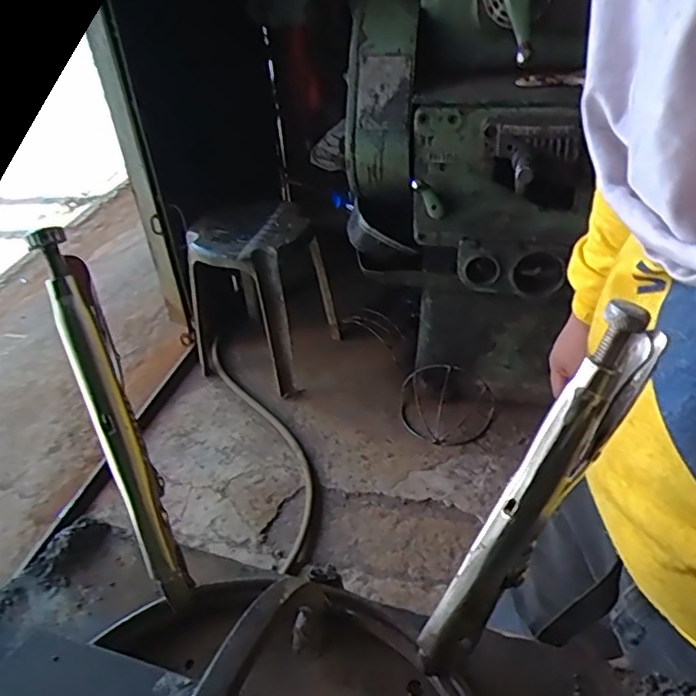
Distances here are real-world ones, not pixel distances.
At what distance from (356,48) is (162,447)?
1009 mm

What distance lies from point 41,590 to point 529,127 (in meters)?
1.04

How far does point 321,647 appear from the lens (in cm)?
28.7

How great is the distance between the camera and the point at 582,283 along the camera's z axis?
20.31 inches

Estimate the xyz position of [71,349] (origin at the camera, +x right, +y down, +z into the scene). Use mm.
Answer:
(-116, 1, 250)

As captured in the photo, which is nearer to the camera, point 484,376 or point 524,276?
point 524,276

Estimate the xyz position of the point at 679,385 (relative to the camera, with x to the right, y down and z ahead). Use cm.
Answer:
(13.2, 1.5, 23.9)

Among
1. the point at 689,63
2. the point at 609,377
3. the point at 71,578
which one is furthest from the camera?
the point at 71,578

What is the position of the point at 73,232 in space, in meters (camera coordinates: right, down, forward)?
(-1.213, -0.511, 2.646)

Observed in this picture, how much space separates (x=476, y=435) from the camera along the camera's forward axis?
4.929 ft

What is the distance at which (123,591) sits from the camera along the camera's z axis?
1.047 feet

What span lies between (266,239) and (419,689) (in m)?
1.27

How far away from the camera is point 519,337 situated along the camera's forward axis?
1.49 m

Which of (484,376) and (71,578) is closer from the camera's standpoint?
(71,578)

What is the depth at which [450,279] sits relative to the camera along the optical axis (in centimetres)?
133.3

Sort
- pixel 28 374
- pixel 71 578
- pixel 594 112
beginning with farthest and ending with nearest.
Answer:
1. pixel 28 374
2. pixel 71 578
3. pixel 594 112

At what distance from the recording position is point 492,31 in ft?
3.68

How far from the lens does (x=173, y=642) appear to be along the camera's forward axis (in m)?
0.29

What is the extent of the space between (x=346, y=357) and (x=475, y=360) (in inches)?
15.39

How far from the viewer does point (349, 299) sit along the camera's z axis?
1.75 m

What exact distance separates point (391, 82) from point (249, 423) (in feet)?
2.89

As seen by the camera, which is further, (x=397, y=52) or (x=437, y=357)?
(x=437, y=357)

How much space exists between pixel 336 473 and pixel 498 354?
1.695ft
